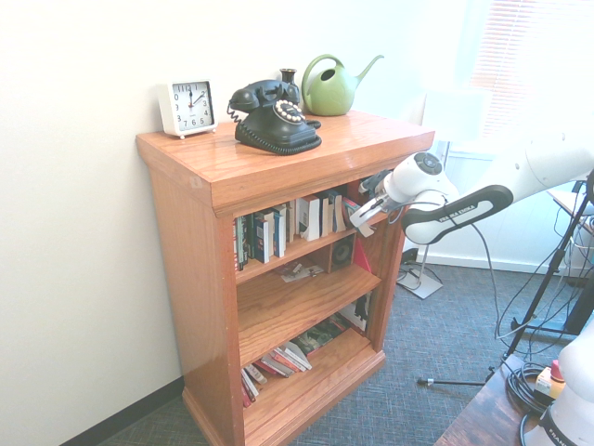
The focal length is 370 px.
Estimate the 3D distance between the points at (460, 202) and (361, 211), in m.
0.274
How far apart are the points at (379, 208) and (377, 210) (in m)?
0.009
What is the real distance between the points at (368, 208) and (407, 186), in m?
0.125
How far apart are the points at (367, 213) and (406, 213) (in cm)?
12.4
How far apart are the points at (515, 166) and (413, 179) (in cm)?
22.1
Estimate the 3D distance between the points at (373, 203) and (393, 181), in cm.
8.5
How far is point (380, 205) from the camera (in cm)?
98.0
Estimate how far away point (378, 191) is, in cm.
97.2
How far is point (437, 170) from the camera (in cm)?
84.3
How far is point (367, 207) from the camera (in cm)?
96.3
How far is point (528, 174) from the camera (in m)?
0.675
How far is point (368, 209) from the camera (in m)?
0.953
